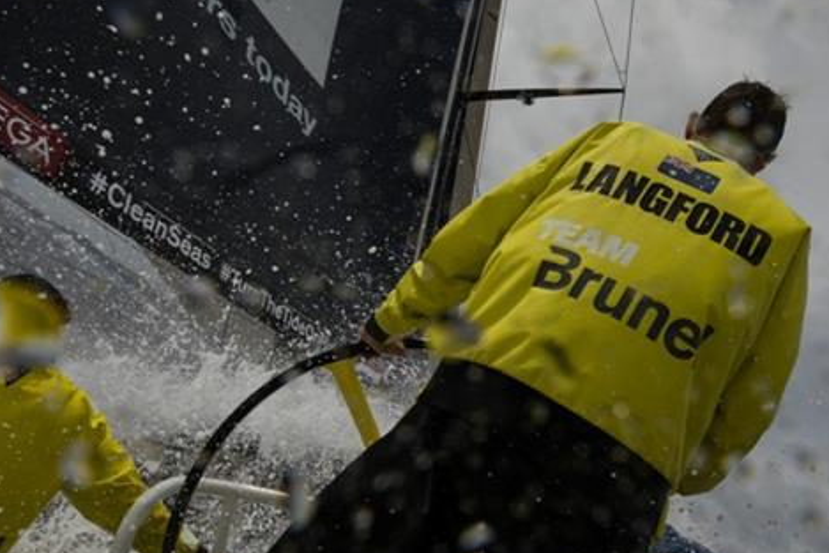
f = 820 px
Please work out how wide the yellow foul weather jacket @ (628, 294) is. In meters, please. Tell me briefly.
Maybe 0.57 metres.
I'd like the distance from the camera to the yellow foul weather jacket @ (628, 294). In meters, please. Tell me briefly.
Looks like 1.52 metres.
